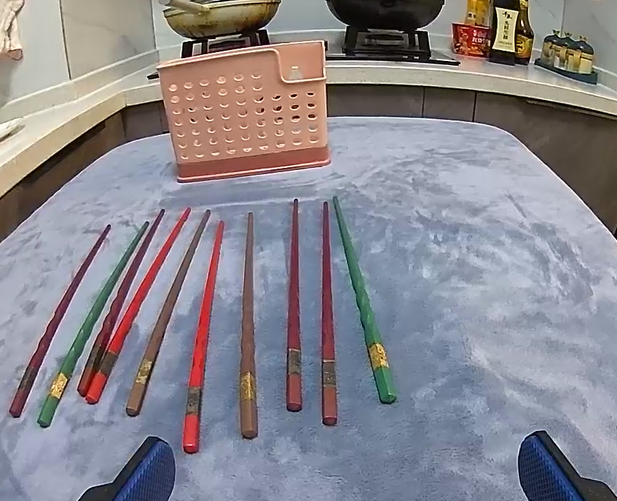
**Question:** What's the as-the-crow-flies distance from the point at <530, 480> to the blue-grey plush cloth seen at <484, 301>?
A. 3.9 inches
B. 7.4 inches
C. 2.0 inches
D. 1.1 inches
**Answer:** B. 7.4 inches

**Question:** camera to the pink perforated holder seen at <247, 119> distance pls
A. 18.0 inches
B. 25.9 inches
**Answer:** A. 18.0 inches

**Question:** Check whether the distance from the camera to the point at <9, 387> exceeds 4 inches.
A. No
B. Yes
**Answer:** B. Yes

**Question:** How far is the pink perforated holder seen at <247, 119> away from the point at <46, 416>?
A. 28.6 inches
B. 14.1 inches
C. 7.0 inches
**Answer:** B. 14.1 inches

**Question:** Could you estimate how far the blue-grey plush cloth seen at <484, 301> is from the camera?
A. 6.5 inches
B. 4.0 inches
C. 10.5 inches
D. 2.5 inches
**Answer:** C. 10.5 inches

